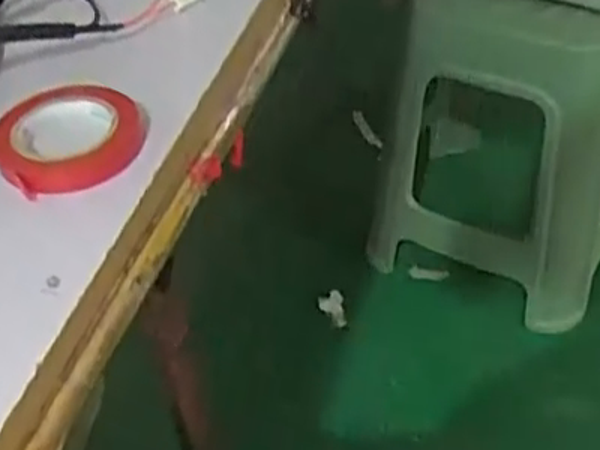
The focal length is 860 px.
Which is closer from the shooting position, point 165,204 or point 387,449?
point 165,204

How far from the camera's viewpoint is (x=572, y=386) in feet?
4.054

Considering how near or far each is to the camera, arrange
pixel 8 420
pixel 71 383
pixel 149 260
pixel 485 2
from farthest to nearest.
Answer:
pixel 485 2, pixel 149 260, pixel 71 383, pixel 8 420

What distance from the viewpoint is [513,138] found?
1430 millimetres

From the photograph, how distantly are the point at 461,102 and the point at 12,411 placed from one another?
111.0 centimetres

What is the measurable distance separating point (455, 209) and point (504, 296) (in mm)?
425

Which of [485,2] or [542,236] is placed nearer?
[485,2]

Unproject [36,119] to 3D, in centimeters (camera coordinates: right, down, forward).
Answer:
(-11.4, -4.6, 37.3)

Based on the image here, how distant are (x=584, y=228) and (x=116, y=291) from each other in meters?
1.047

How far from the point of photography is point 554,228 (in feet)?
4.042

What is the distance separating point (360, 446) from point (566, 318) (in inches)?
14.89

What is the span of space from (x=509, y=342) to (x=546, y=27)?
0.541 meters

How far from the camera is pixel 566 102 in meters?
1.092

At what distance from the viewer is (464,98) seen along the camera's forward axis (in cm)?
128.3

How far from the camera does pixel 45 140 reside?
37.7 centimetres

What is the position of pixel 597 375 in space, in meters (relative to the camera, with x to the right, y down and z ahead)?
(0.432, 0.219, 1.231)

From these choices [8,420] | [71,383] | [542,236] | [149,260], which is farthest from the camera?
[542,236]

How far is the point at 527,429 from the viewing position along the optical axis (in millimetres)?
1256

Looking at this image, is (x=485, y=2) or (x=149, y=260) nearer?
(x=149, y=260)

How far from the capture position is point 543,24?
3.405 ft

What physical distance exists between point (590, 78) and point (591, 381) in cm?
44.7

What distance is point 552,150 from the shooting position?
1148mm

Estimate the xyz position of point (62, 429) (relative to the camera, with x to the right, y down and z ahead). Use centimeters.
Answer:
(-8.2, 7.0, 29.6)
